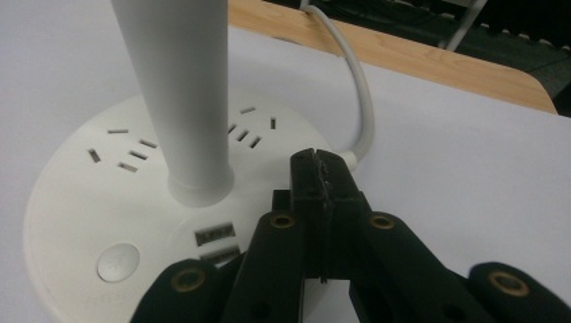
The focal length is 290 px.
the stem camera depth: 7cm.
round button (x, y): [119, 263]
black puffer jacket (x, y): No black puffer jacket visible.
